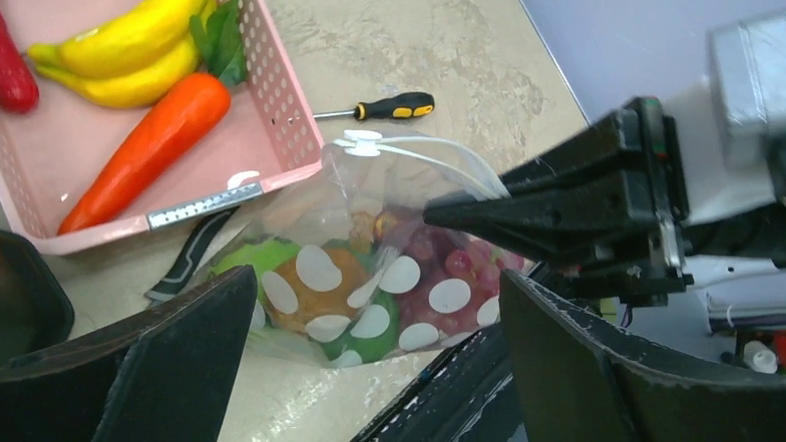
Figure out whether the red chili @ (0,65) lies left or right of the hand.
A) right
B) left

B) left

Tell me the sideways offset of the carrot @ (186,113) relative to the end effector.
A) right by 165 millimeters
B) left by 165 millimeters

B) left by 165 millimeters

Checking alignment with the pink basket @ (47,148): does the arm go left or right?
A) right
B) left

B) left

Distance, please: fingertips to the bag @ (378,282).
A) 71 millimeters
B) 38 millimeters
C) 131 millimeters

C) 131 millimeters

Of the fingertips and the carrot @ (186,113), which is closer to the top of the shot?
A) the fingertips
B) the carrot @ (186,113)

B) the carrot @ (186,113)

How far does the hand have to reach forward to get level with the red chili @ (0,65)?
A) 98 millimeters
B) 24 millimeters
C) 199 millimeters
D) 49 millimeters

C) 199 millimeters

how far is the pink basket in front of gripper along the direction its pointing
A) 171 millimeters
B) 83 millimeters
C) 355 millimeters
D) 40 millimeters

A) 171 millimeters

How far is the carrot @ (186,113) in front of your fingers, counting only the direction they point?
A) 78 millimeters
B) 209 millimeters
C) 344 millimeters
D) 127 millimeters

B) 209 millimeters

